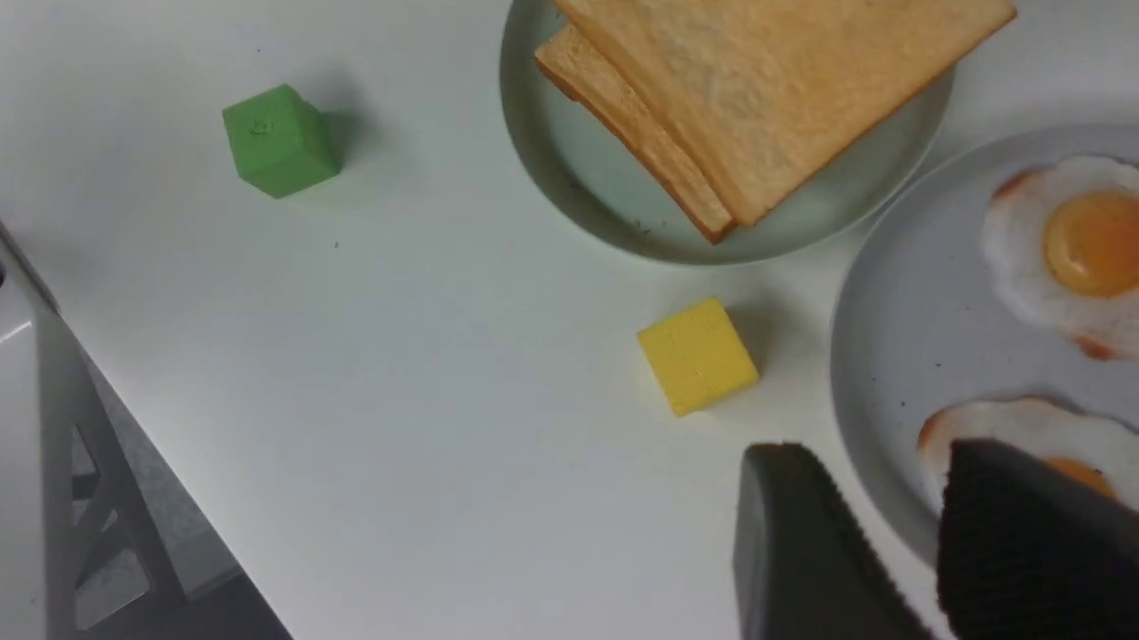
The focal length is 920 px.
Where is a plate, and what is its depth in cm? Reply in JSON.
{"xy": [581, 166], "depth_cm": 41.0}
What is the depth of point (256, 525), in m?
0.420
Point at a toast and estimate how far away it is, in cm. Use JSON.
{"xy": [572, 64], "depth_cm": 39.2}
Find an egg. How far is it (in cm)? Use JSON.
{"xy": [1060, 232], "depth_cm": 34.4}
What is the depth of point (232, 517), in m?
0.424
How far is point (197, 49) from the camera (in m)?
0.478
